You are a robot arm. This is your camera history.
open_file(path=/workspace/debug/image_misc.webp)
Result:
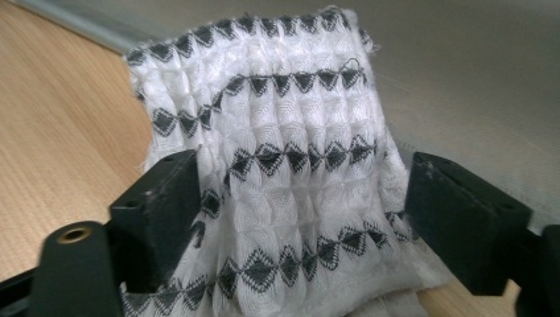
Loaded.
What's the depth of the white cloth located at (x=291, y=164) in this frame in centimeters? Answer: About 9.1 cm
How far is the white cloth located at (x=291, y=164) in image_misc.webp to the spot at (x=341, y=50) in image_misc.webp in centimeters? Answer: About 5.1 cm
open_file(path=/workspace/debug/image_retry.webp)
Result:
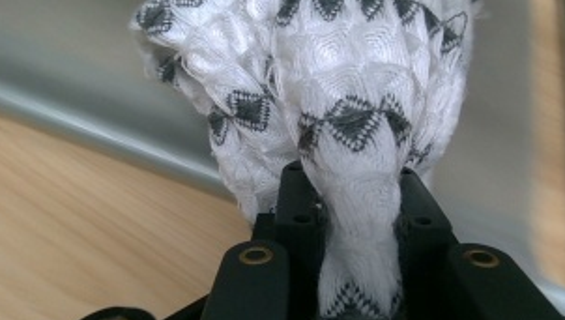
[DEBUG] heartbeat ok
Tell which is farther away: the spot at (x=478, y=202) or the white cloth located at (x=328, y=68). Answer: The spot at (x=478, y=202)
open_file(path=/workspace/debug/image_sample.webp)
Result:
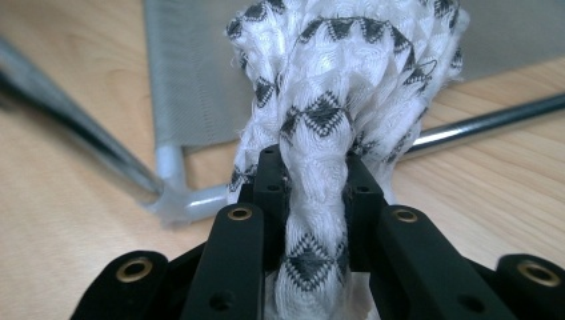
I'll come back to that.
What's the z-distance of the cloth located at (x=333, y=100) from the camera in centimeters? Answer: About 7.7 cm
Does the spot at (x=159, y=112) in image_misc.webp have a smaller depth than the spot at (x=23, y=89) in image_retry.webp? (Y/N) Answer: Y
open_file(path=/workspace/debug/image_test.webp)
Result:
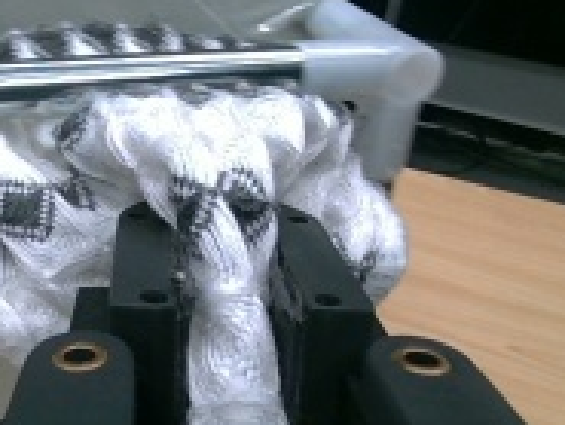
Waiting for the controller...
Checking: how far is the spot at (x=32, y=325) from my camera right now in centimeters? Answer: About 9.9 cm
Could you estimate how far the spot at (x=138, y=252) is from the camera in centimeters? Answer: About 8.6 cm
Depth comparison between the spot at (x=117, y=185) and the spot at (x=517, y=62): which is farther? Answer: The spot at (x=517, y=62)
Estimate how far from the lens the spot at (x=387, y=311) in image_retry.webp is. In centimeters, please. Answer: About 7.2 cm
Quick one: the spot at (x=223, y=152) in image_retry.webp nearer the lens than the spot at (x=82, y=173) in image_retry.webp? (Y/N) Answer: Y
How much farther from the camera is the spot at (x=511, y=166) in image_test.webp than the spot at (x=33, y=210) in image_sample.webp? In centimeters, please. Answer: 173.9 cm
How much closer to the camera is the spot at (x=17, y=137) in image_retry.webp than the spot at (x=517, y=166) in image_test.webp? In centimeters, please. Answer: 171.0 cm
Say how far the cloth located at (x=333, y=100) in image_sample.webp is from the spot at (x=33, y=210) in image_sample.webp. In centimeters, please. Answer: About 13.3 cm
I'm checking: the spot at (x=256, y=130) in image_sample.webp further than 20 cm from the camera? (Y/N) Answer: N
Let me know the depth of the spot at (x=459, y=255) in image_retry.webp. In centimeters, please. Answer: About 7.0 cm
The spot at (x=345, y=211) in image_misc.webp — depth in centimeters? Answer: About 9.1 cm
